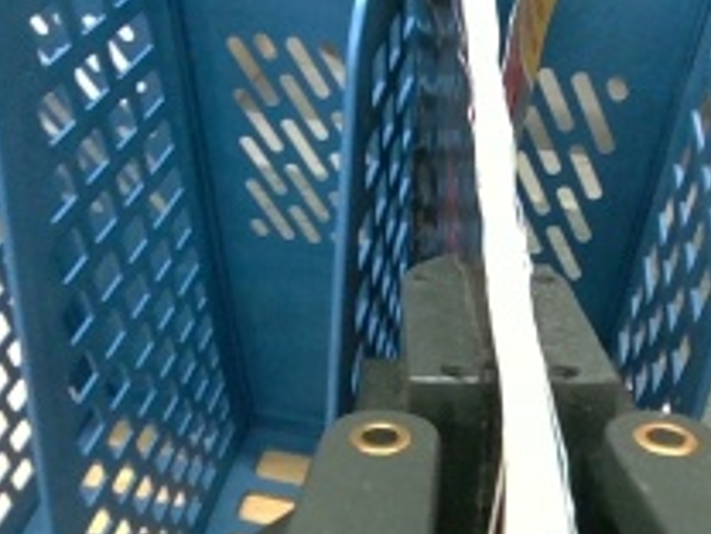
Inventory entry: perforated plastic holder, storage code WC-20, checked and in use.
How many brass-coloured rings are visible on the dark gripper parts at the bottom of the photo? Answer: There are two brass-coloured rings.
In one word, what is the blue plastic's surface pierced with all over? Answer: Holes
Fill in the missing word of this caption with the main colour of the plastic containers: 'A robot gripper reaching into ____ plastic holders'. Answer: Blue
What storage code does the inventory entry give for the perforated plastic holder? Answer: The storage code is WC-20.
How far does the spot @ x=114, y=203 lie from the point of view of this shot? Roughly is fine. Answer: Approximately 0.23 meters.
